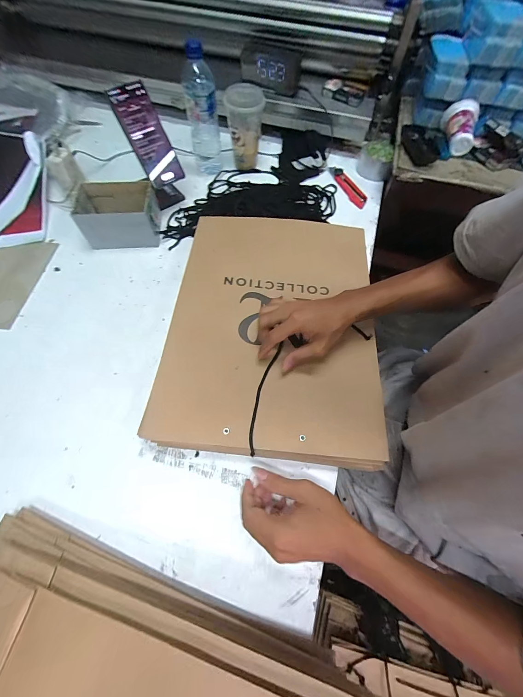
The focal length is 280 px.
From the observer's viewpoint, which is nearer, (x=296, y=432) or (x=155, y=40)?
(x=296, y=432)

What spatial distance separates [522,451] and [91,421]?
50.6 cm

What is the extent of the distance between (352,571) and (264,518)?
0.104 metres

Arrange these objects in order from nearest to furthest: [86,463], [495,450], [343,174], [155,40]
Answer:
1. [495,450]
2. [86,463]
3. [343,174]
4. [155,40]

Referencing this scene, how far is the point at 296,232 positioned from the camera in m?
0.571

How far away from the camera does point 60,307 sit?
1.712 ft

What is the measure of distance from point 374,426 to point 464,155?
0.651 metres

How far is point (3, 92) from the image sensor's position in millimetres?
794

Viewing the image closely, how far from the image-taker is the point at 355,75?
0.689 meters

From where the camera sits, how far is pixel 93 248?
1.901ft

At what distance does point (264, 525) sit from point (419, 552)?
26.1 cm

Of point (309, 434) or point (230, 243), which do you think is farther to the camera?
point (230, 243)

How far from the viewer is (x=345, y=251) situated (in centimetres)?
59.0

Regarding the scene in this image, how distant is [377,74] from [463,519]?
3.029 feet

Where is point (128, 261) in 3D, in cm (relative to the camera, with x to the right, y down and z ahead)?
(-27.3, -17.8, 56.9)

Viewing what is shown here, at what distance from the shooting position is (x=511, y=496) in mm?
207

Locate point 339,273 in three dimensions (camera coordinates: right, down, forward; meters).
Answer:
(0.172, -0.166, 0.617)

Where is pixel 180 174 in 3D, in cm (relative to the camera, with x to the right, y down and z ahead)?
(-17.1, -37.0, 58.9)

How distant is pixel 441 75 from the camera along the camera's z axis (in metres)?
0.589

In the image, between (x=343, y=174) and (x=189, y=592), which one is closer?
(x=189, y=592)

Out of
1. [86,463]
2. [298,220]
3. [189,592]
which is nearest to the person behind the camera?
[189,592]

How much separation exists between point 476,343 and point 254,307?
0.307 meters

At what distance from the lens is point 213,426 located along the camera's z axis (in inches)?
15.19
